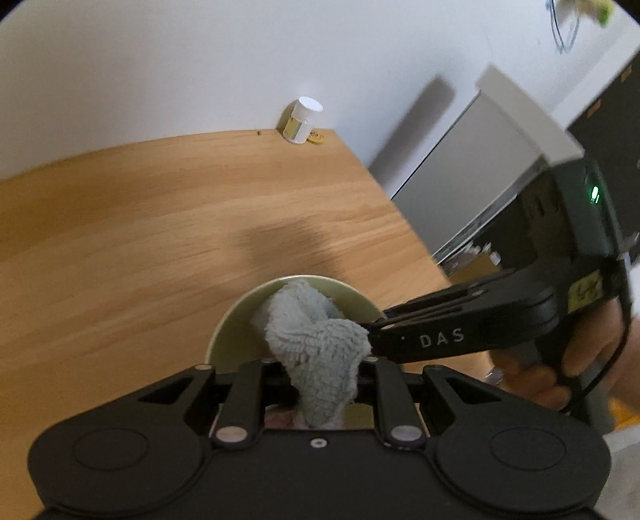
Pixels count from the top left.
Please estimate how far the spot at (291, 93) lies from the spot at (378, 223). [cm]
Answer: 23.2 cm
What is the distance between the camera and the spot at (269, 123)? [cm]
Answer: 42.2 cm
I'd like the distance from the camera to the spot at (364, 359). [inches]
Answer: 4.2 in
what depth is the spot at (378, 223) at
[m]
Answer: 0.426 m
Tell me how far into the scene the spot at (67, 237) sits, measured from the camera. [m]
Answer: 0.214 m
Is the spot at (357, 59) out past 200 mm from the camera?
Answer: yes
